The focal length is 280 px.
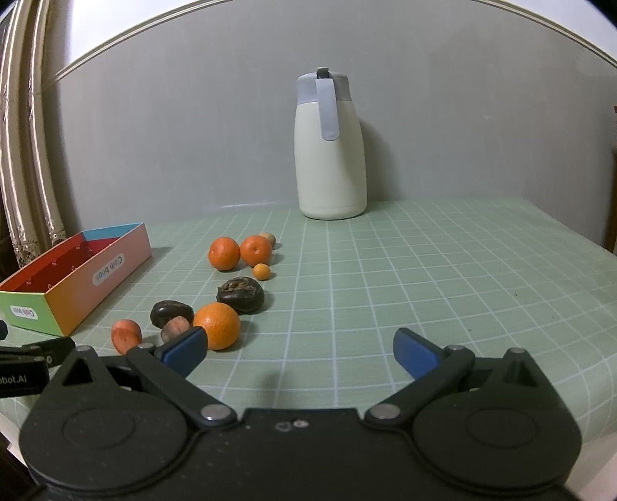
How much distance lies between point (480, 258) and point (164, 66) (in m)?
0.78

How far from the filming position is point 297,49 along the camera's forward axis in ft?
1.64

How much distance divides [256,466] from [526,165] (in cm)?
81.7

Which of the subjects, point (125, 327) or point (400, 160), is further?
point (400, 160)

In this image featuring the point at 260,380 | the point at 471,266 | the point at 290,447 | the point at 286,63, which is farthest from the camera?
the point at 286,63

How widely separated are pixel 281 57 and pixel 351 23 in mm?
178

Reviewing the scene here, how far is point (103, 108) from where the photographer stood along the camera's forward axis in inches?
22.63

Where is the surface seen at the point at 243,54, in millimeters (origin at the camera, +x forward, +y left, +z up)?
(513, 131, 466)

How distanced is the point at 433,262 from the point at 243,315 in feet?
0.76

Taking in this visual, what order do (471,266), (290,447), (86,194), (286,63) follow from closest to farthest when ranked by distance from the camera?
(290,447), (471,266), (286,63), (86,194)

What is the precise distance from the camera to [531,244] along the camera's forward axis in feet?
1.11

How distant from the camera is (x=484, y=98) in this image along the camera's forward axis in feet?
1.61

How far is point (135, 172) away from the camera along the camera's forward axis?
64.9 cm

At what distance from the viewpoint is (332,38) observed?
19.02 inches

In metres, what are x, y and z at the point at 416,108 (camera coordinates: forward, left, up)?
(0.529, -0.252, 0.337)

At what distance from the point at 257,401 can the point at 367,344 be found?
0.318 feet

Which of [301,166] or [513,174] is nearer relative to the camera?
[301,166]

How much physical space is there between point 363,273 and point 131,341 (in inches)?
10.06

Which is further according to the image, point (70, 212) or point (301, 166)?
point (70, 212)

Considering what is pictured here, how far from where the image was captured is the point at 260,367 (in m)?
0.21

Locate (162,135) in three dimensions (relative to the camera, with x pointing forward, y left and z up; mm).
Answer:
(604, 344, 315)

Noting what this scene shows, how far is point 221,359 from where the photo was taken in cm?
21.7

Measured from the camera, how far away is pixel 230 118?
0.58 metres
